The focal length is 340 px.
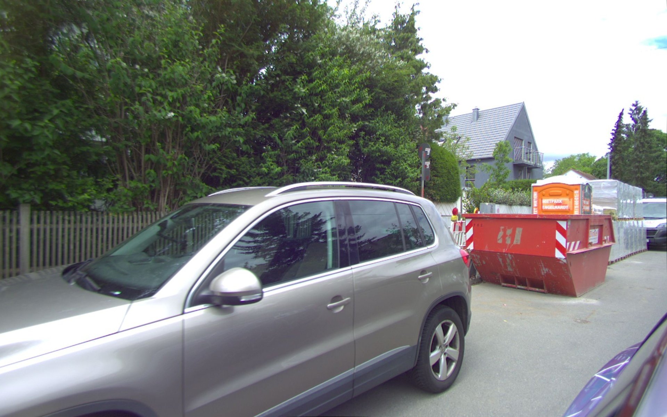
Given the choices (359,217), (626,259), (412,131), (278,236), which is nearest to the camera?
(359,217)

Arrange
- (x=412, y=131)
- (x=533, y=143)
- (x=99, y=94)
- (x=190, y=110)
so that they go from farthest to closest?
(x=533, y=143), (x=412, y=131), (x=190, y=110), (x=99, y=94)

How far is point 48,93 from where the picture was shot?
180 inches

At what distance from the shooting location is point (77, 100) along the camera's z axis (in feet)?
16.5

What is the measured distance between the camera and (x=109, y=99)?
4.49m

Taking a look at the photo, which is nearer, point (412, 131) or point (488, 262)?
point (488, 262)

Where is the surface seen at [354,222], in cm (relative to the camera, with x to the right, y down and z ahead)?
(18, 12, 244)

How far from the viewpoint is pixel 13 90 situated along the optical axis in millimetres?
4223

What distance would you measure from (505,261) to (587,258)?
134cm

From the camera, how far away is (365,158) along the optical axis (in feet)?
26.6

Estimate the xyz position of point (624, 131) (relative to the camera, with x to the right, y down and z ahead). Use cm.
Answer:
(3697, -876, 4312)

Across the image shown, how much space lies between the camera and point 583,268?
237 inches

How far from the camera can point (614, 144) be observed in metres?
43.3

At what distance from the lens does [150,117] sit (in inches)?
177

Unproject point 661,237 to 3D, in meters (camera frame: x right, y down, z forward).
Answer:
(13.21, 1.27, 13.72)

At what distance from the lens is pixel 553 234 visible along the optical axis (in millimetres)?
5728

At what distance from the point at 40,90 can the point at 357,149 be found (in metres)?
5.63

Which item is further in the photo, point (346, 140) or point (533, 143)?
point (533, 143)

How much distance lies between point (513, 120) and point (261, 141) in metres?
30.6

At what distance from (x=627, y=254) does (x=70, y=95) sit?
1506 cm

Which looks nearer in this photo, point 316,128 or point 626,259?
point 316,128

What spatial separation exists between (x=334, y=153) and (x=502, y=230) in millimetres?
3532

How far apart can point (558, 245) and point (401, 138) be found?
4040 millimetres
